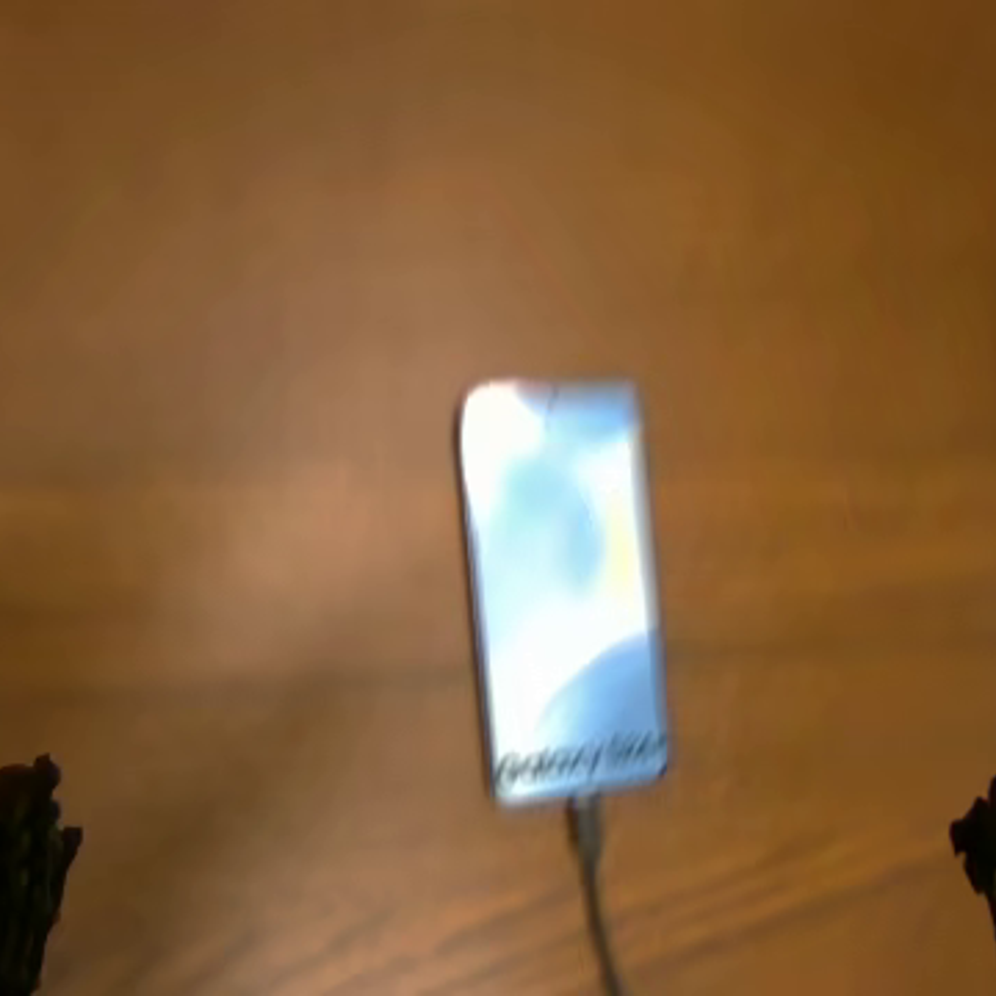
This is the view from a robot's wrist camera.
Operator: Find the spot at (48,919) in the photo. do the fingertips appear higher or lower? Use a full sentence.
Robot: In the photo, the fingertips appear higher than the spot at (48,919).
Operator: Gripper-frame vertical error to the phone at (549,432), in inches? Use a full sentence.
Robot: The up/down offset of the phone at (549,432) from the tool axis, in the gripper's own frame, is 2.6 inches down.
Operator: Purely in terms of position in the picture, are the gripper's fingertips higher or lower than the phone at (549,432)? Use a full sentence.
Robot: In the picture, the gripper's fingertips appear lower than the phone at (549,432).
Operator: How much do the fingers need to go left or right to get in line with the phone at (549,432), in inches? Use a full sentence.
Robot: The off-center distance of the phone from the gripper centerline is 0.9 inches right.
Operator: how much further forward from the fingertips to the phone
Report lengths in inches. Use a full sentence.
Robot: Projected onto the approach axis, the distance from the fingertips to the phone comes to 10.9 inches.
